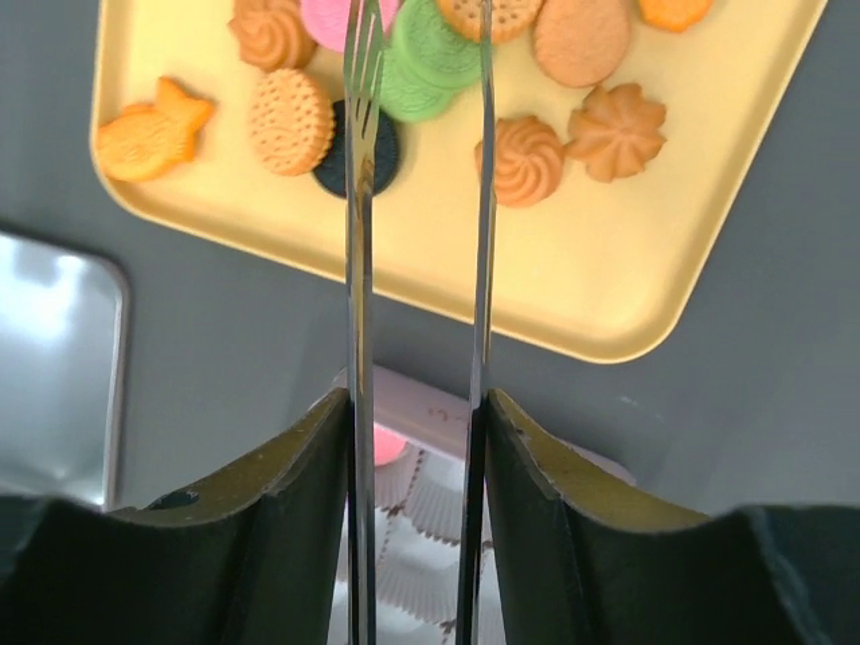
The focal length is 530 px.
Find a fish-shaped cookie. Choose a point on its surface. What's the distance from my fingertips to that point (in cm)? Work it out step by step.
Where the fingertips would meet: at (416, 398), depth ≈ 14.9 cm
Fish-shaped cookie: at (148, 140), depth ≈ 25.6 cm
Ahead = object depth - fingertip depth = 25.6 - 14.9 = 10.7 cm
Right of the fingertips ≈ -13.5 cm
Down from the fingertips ≈ -11.2 cm
Straight-line distance = sqrt(ahead^2 + right^2 + down^2) = sqrt(10.7^2 + (-13.5)^2 + (-11.2)^2) = 20.5 cm
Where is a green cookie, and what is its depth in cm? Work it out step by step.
Pixel: (446, 59)
Edges: (412, 69), (452, 29)
Span in the image = sqrt((452 - 412)^2 + (69 - 29)^2) = 57 px
Real span ≈ 2.4 cm
Depth = focal length * real span / span in the image = 530 * 2.4 / 57 = 22.3 cm
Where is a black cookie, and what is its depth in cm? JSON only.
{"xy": [329, 174], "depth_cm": 25.4}
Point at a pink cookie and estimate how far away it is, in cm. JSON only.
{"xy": [390, 449], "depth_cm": 29.5}
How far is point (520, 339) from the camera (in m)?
0.268
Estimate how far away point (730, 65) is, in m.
0.230
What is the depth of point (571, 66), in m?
0.232
